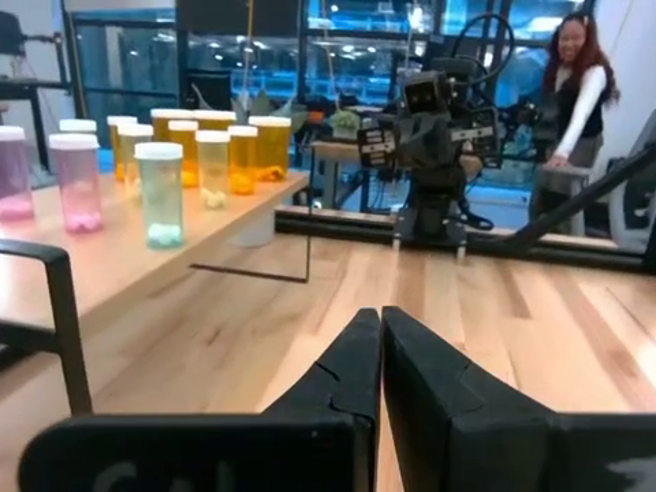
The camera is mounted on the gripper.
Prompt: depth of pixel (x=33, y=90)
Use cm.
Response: about 386.6 centimetres

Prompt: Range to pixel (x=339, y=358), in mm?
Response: about 76 millimetres

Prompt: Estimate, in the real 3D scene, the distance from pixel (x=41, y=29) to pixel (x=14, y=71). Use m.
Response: about 0.432 metres

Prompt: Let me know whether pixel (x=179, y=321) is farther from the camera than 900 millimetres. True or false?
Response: false

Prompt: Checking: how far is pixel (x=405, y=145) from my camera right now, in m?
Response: about 0.524 metres

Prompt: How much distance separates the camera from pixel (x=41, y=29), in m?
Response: about 3.747 metres

